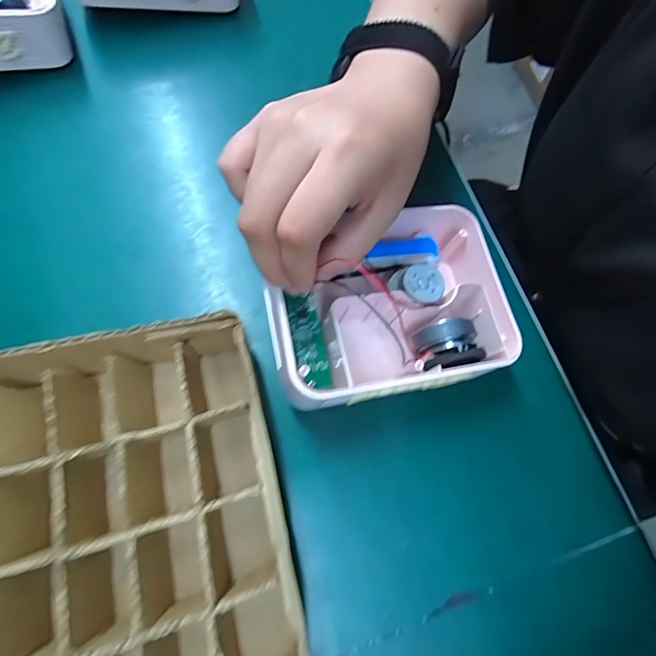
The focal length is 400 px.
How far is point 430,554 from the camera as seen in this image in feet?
0.731

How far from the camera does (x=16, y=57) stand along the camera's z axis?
281mm

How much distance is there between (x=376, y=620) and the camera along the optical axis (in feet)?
0.681

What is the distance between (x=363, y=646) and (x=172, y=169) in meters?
0.308

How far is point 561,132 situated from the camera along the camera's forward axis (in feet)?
0.768

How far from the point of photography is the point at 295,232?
0.506 ft

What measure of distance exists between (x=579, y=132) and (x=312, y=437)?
0.220 metres

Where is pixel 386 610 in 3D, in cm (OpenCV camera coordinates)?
(3.0, 14.6, 21.0)

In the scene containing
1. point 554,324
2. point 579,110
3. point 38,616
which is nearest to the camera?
point 38,616

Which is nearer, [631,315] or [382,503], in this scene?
[631,315]

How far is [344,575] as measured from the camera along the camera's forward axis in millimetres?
212

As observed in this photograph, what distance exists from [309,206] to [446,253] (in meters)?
0.141

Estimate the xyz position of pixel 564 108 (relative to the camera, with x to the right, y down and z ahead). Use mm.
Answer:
(138, -128, 236)

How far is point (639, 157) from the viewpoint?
7.16 inches

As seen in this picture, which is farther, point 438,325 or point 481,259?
point 481,259

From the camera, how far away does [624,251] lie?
7.49 inches

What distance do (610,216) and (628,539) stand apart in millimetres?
179

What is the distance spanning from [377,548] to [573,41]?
30.7 cm

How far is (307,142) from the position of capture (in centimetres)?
15.8

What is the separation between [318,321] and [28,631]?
0.192 meters

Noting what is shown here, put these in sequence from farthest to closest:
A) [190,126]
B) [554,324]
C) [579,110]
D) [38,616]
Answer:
[190,126] > [554,324] > [579,110] > [38,616]

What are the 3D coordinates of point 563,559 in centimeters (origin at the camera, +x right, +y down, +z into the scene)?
(13.2, 12.9, 22.6)
